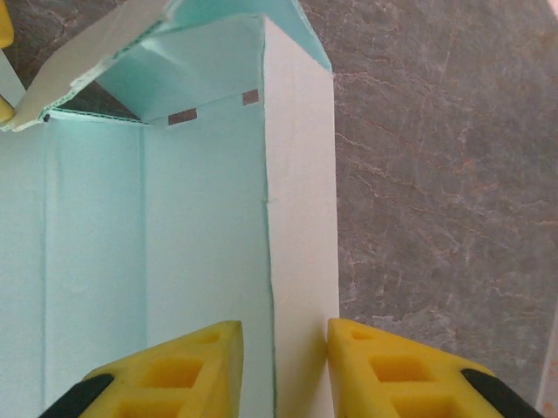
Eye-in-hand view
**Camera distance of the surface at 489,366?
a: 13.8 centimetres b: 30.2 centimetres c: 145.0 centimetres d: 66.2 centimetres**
b

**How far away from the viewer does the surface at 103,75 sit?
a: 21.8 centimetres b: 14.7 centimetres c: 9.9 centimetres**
b

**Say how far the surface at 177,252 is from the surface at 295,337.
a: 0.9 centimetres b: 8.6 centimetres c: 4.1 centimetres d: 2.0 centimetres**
b

